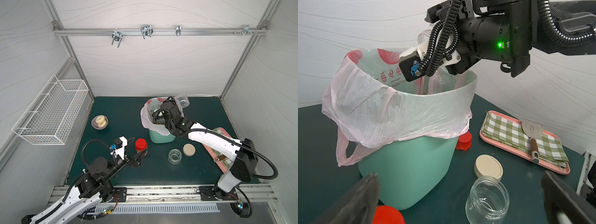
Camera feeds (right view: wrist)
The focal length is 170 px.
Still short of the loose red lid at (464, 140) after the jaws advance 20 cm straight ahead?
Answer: Yes.
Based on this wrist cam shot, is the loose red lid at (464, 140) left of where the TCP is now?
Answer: No.
